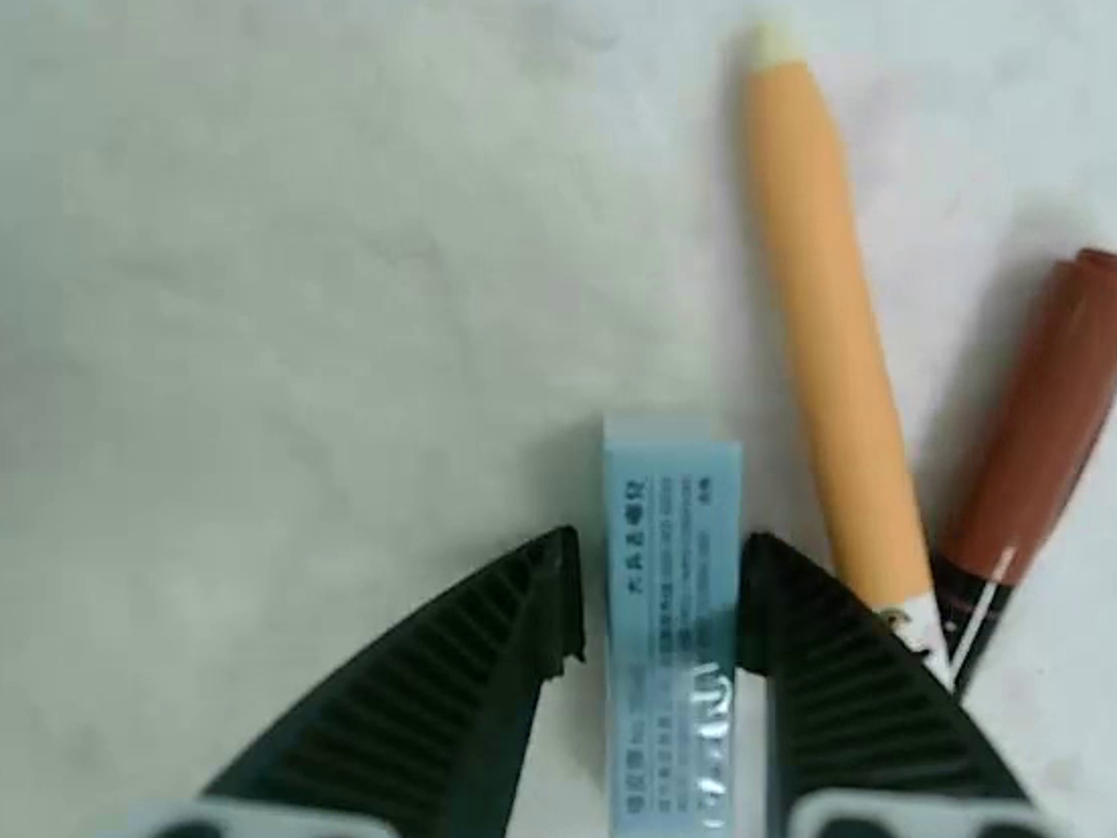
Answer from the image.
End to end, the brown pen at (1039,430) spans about 6.3 centimeters.
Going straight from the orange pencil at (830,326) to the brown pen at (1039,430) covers 3.4 centimeters.
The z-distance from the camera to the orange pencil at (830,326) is 12.4 centimeters.
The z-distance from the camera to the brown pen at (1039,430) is 12.9 centimeters.
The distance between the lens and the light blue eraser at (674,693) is 12.2 centimeters.
